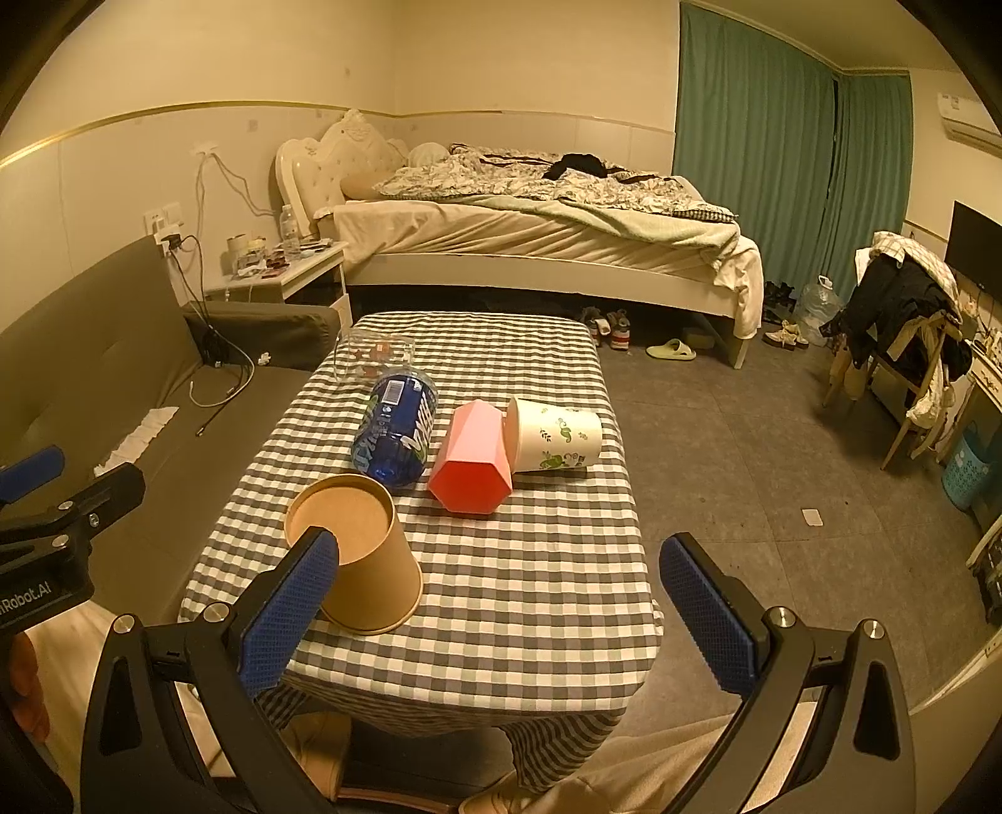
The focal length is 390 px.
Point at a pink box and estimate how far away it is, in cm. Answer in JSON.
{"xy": [471, 476], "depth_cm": 30.4}
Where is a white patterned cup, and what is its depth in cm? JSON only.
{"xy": [544, 436], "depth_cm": 33.2}
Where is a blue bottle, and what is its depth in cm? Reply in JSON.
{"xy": [391, 444], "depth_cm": 31.3}
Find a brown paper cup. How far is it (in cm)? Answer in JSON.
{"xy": [374, 595], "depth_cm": 21.8}
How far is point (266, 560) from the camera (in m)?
0.273
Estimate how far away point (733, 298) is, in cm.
137.6
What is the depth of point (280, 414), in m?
0.756
